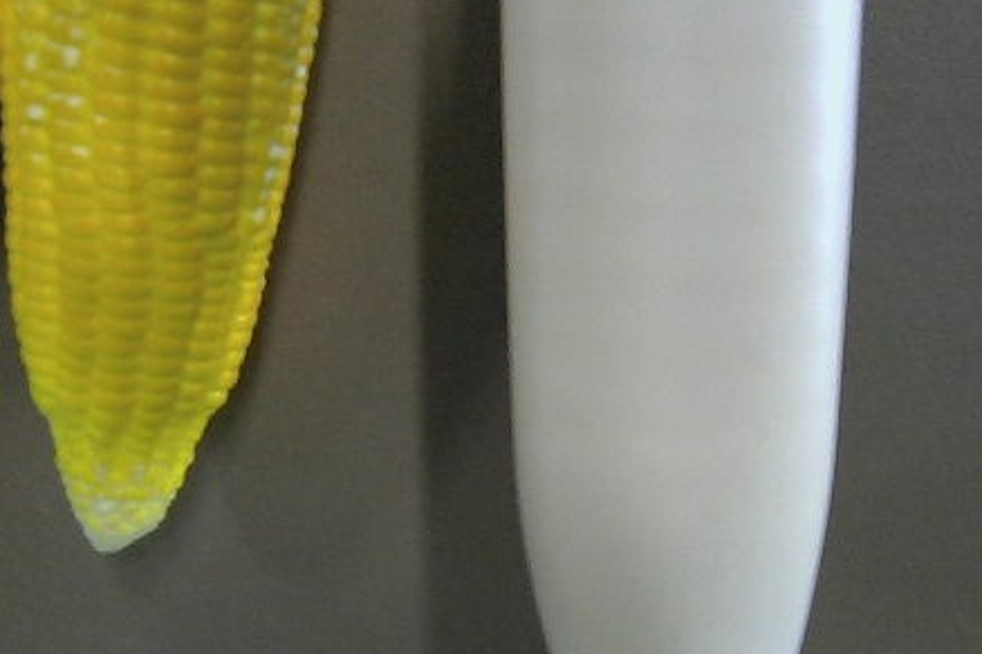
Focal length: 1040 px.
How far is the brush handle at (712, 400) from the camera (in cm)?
12.8
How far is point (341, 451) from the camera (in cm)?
23.0
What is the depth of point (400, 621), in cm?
24.3
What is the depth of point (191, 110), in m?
0.17
